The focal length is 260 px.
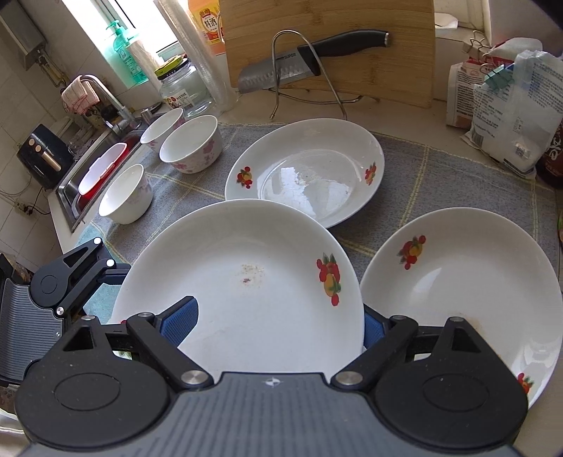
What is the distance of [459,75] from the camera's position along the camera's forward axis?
7.95 inches

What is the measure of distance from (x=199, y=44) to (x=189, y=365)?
51.5 cm

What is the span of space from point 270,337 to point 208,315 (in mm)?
45

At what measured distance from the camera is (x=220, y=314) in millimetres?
160

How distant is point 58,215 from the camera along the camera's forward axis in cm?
66.1

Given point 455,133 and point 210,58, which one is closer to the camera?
point 455,133

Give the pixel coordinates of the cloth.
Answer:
[439, 175]

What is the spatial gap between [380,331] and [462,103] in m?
0.305

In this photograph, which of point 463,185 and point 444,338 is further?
point 463,185

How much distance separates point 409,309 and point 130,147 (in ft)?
2.536

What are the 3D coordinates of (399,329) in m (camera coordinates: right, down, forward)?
(0.045, 0.031, 0.080)

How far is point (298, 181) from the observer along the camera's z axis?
0.293 metres

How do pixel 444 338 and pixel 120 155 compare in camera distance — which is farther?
pixel 120 155

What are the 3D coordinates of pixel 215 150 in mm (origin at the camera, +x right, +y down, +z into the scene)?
(-85, -135, 369)

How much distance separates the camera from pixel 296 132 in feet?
1.033

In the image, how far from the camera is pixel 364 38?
203 mm

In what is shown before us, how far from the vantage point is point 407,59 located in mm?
203

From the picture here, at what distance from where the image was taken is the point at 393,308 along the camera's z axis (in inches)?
7.39
